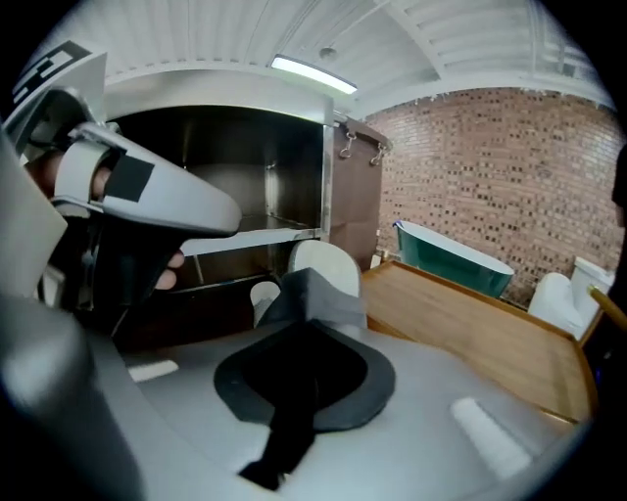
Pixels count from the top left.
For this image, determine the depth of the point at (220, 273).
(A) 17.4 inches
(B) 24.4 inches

(B)

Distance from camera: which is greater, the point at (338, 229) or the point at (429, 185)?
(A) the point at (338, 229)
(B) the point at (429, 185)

(B)

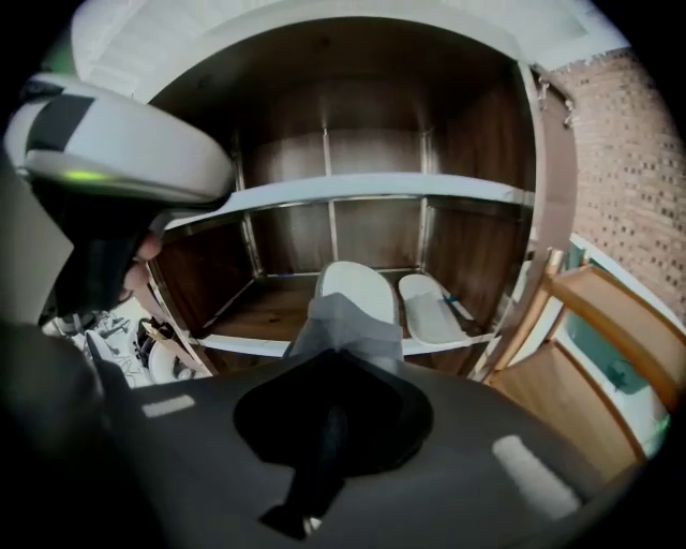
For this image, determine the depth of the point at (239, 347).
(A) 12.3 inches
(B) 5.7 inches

(A)

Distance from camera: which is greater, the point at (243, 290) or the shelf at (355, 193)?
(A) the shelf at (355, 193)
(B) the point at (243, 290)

(B)

